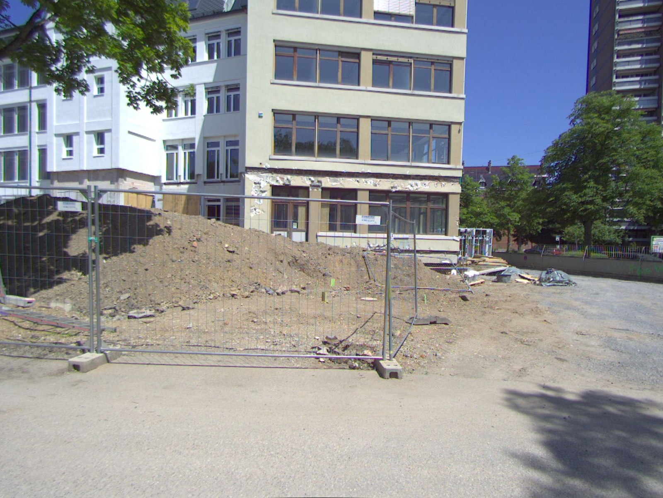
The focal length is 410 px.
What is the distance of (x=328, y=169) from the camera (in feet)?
80.3

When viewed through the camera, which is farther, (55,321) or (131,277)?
(131,277)

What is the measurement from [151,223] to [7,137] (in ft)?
123

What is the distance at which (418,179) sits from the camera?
2532 cm

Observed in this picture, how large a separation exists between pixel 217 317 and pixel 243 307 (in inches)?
48.7

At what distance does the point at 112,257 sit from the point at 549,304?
37.8ft

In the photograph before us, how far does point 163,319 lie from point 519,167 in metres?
42.8

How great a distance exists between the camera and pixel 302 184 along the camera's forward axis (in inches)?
957

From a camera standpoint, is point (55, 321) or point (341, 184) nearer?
point (55, 321)

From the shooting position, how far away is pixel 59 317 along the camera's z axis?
641cm

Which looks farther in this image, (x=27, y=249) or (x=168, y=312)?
(x=27, y=249)

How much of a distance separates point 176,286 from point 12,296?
312 cm

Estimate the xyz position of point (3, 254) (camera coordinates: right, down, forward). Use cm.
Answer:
(-756, 12, 921)

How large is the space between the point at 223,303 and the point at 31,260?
459 cm

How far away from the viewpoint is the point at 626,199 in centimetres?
2789

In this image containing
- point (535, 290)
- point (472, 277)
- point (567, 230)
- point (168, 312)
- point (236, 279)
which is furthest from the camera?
point (567, 230)

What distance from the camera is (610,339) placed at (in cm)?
739

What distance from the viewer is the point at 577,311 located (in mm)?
10478

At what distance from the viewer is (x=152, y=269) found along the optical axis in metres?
9.69

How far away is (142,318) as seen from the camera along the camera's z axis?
22.2ft

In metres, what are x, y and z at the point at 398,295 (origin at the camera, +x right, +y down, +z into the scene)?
(1.83, 1.23, 11.29)

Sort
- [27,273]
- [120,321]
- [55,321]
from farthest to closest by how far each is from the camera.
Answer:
[27,273], [120,321], [55,321]

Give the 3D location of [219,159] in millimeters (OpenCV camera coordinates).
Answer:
(-8342, -6412, 30118)
